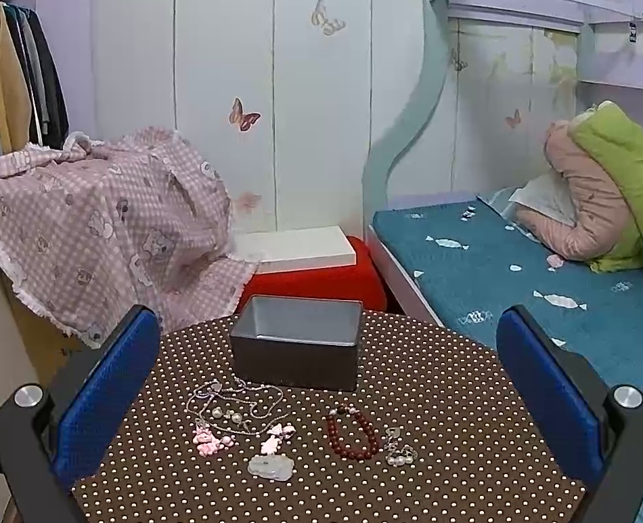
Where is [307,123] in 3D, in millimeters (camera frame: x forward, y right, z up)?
(1627, -57, 554)

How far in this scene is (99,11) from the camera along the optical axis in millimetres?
1275

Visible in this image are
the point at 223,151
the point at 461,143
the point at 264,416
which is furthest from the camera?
the point at 461,143

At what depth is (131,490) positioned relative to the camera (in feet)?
1.070

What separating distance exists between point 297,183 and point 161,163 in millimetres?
641

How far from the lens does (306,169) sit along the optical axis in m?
1.708

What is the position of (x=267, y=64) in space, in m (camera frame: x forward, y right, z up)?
(1.502, -0.219, 0.764)

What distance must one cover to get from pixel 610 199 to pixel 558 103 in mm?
872

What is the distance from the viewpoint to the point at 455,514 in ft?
0.999

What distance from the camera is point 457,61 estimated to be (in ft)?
5.213

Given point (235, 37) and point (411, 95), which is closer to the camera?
point (235, 37)

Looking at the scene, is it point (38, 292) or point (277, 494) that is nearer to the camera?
point (277, 494)

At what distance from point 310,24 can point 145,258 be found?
1.089 metres

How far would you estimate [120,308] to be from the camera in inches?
37.48

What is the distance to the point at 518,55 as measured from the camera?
63.25 inches

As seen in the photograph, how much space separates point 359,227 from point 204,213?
0.742 metres

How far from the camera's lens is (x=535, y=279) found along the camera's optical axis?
4.002ft

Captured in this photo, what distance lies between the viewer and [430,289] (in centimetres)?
122.6

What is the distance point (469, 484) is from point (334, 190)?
1.523 m

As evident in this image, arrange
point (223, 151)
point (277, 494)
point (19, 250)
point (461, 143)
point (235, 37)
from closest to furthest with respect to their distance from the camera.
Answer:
point (277, 494) → point (19, 250) → point (235, 37) → point (223, 151) → point (461, 143)

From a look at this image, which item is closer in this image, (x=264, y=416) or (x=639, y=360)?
(x=264, y=416)

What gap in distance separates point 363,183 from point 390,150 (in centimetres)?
18.3

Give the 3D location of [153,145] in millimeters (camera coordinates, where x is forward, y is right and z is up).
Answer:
(1322, -582, 381)
